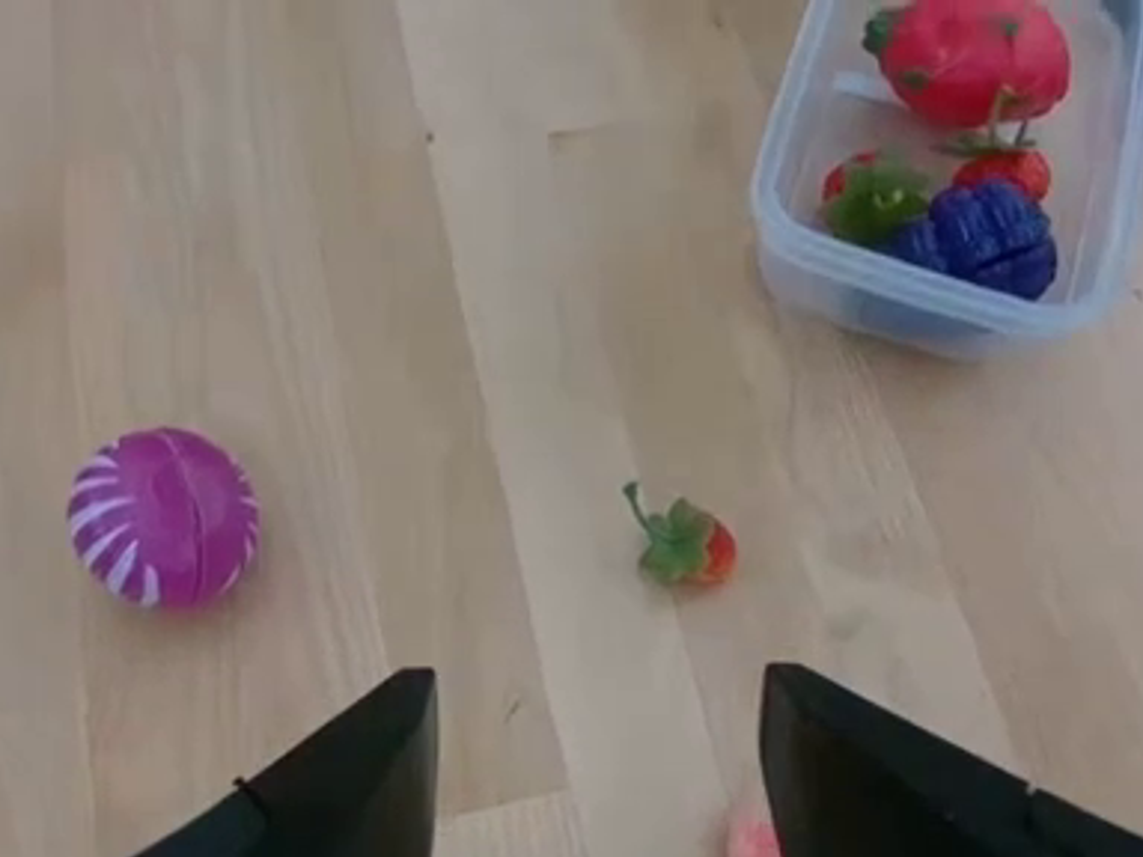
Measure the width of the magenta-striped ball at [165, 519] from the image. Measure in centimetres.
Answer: 5.2 cm
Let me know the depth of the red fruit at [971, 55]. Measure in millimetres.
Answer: 348 mm
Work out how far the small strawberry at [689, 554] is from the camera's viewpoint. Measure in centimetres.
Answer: 30.5 cm
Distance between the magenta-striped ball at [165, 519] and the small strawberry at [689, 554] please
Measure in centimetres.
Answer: 15.9 cm
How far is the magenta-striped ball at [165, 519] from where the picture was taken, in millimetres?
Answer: 275 mm
